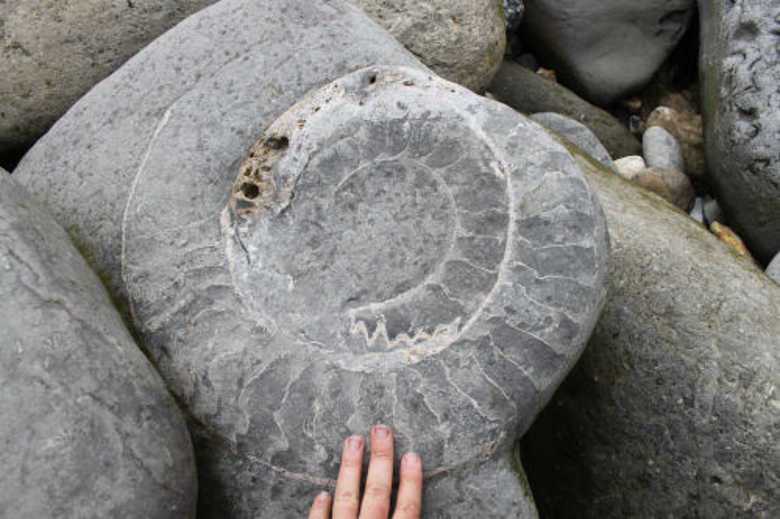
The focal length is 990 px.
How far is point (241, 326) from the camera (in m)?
0.405
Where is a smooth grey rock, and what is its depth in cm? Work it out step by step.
Pixel: (562, 103)
Edge pixels: (496, 75), (640, 147)
Span in pixels = sqrt((640 - 496)^2 + (147 - 75)^2) = 161 px
Physical span: about 11.5 cm
Distance = focal length * physical span / span in pixels = 990 * 11.5 / 161 = 70.7 cm
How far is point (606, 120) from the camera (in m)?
0.711
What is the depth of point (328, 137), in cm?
42.7
